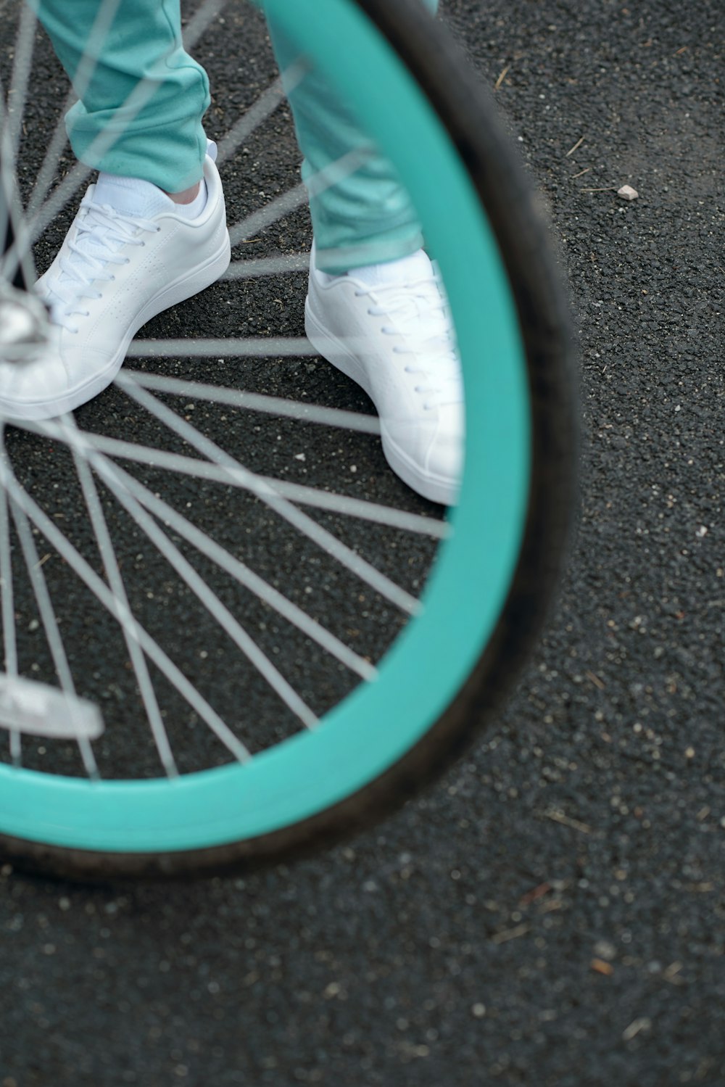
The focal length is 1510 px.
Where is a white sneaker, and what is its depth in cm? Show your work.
Position in the image: (398, 362)
Edges: (313, 249), (454, 501)
Size in the image = √((454 − 313)² + (501 − 249)²) = 289 px
Real size ≈ 21.1 cm
Distance = focal length × real size ÷ size in the image = 1510 × 21.1 ÷ 289 = 110.2 cm
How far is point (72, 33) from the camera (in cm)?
105.3
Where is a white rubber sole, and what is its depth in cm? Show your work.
Position in the image: (389, 447)
Edges: (304, 303), (441, 503)
Size in the image = √((441 − 304)² + (503 − 303)²) = 242 px
Real size ≈ 17.6 cm
Distance = focal length × real size ÷ size in the image = 1510 × 17.6 ÷ 242 = 109.8 cm
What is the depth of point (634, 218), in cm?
129.3
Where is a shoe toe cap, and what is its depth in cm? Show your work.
Position in the image: (446, 444)
Edges: (444, 478), (451, 404)
Size in the image = √((451 − 444)² + (478 − 404)²) = 74 px
Real size ≈ 5.3 cm
Distance = focal length × real size ÷ size in the image = 1510 × 5.3 ÷ 74 = 108.1 cm
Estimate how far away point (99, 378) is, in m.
1.138
